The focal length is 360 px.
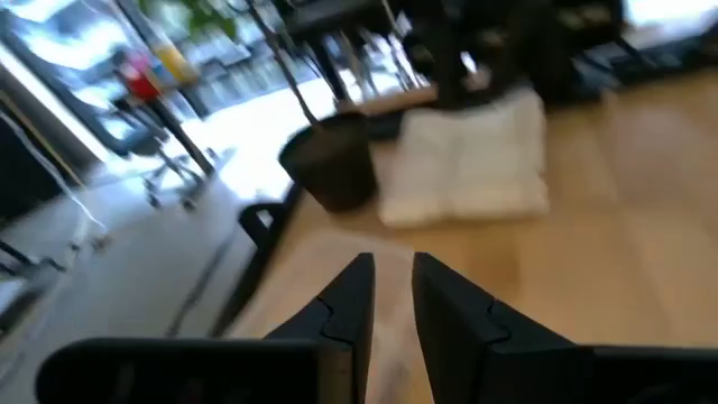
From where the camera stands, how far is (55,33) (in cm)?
334.9

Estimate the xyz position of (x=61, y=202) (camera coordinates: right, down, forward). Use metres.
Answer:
(-3.146, -0.029, 3.751)

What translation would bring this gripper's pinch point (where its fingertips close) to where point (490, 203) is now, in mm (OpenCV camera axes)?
(114, -21, 241)

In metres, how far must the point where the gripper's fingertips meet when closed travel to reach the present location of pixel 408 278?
0.27

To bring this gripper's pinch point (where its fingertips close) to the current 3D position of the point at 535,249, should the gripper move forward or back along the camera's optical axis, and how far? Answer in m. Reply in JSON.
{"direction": "forward", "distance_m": 0.217}

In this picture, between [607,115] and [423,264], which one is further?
[607,115]

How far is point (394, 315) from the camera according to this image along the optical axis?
1.116 ft

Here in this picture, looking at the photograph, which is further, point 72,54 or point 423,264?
point 72,54

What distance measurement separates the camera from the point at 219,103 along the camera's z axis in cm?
352.3

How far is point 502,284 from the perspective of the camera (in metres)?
0.32

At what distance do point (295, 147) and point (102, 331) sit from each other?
2.09 metres

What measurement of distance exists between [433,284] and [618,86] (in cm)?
48.6

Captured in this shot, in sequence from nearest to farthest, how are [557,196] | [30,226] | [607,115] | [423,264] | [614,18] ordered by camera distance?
[423,264], [614,18], [557,196], [607,115], [30,226]

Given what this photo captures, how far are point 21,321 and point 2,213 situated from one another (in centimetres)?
187.8

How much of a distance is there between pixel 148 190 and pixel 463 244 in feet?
10.65

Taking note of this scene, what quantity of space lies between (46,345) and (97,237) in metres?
1.00

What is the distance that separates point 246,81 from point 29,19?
2.05 metres

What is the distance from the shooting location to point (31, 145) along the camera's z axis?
3.36 m

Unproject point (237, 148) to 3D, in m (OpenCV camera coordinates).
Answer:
(-1.043, -0.472, 3.022)

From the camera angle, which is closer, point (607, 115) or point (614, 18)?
point (614, 18)

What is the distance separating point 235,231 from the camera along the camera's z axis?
2.12m

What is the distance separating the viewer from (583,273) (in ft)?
0.96

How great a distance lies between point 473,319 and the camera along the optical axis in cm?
6.6

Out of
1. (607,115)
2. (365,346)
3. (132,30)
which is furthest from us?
(132,30)

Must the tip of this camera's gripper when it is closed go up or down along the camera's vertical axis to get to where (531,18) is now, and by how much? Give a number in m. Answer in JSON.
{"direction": "up", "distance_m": 0.163}

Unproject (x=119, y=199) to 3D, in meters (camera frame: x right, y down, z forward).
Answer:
(-2.165, -0.055, 3.209)

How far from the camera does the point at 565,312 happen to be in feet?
0.91
